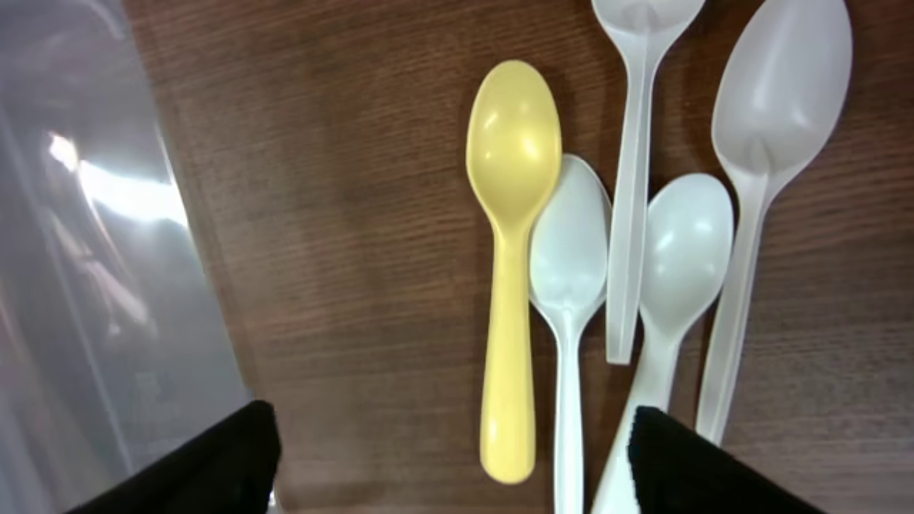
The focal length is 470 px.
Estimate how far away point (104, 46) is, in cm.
18.5
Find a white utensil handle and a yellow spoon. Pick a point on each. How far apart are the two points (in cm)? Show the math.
White utensil handle: pixel (630, 209), depth ≈ 15.7 cm
Yellow spoon: pixel (511, 137), depth ≈ 15.6 cm
Gap across the image ≈ 4.7 cm
Depth gap = 15.7 - 15.6 = 0.1 cm
Total distance = √(gap across the image² + depth gap²) = √(4.7² + 0.1²) = 4.7 cm
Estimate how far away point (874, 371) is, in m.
0.163
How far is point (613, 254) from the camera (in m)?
0.162
